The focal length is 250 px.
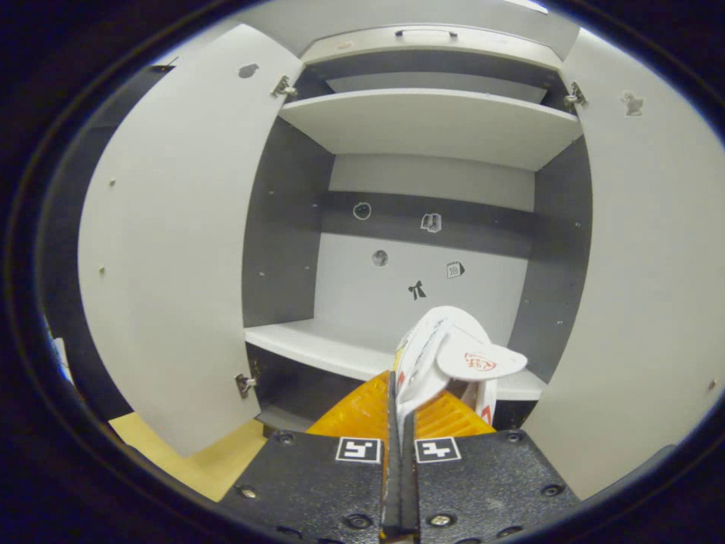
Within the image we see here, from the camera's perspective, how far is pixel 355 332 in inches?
20.92

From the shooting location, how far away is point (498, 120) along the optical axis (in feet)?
0.872

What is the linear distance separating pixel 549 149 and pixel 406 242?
15.16 inches

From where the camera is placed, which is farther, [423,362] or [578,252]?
[578,252]

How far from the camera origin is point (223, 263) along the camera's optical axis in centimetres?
31.0

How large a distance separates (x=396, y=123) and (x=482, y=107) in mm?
165

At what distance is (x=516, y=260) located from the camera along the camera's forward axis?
44.3cm

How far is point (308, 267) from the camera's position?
567mm

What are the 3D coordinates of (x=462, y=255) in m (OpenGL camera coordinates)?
(0.214, 0.041, -0.488)

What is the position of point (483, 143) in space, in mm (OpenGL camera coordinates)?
(221, 286, -360)

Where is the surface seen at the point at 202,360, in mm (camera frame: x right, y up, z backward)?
(-235, -138, -267)

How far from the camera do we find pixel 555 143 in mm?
255

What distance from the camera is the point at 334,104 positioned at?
1.015ft

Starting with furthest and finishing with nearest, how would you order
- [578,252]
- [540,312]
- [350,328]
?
1. [350,328]
2. [540,312]
3. [578,252]

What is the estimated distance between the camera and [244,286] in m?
0.360

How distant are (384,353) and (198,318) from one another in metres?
0.299

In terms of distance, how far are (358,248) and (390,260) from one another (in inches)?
3.32

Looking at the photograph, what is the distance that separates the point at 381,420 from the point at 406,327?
468 mm

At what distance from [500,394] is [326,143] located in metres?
0.632

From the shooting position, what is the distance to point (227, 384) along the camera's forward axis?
30.8cm

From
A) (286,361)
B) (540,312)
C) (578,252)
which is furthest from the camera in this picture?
(286,361)

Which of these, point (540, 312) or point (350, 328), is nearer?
point (540, 312)
